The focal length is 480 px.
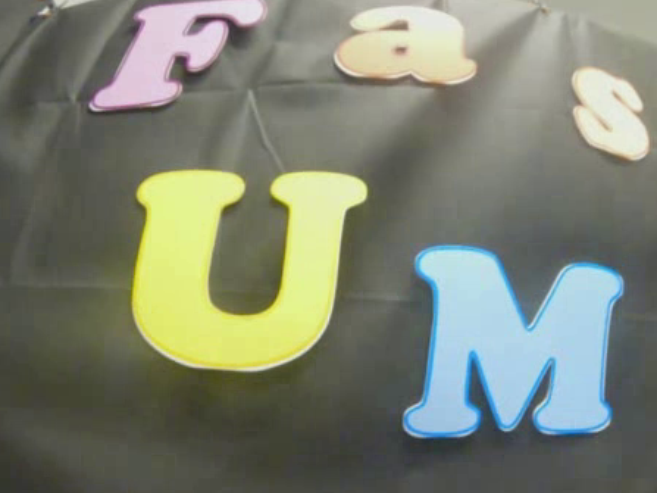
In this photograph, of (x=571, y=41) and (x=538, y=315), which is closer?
(x=538, y=315)

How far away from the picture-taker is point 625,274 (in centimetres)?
70.1

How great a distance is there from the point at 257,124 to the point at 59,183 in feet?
1.203

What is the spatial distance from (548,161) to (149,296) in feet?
2.288

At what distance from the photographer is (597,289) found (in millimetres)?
689

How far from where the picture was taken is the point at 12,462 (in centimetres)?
60.1

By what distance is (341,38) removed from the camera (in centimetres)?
82.3

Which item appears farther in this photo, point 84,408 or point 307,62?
point 307,62

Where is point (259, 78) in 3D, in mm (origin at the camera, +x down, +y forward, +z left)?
(-346, 795, 132)

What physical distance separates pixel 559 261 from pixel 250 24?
0.772m

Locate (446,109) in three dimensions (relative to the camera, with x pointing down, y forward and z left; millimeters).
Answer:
(-278, 775, -189)

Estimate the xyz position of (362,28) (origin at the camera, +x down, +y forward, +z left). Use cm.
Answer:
(-49.0, 83.2, -4.2)

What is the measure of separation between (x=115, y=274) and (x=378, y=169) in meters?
0.449

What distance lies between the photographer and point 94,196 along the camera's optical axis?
2.402ft

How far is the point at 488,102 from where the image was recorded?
30.69 inches

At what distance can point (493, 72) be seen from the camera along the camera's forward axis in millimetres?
799

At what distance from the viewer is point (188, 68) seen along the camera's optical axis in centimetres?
80.8

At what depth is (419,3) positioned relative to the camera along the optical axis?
0.862 m

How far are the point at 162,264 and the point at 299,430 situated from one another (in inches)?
13.75

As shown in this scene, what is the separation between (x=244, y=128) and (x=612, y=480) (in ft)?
3.027
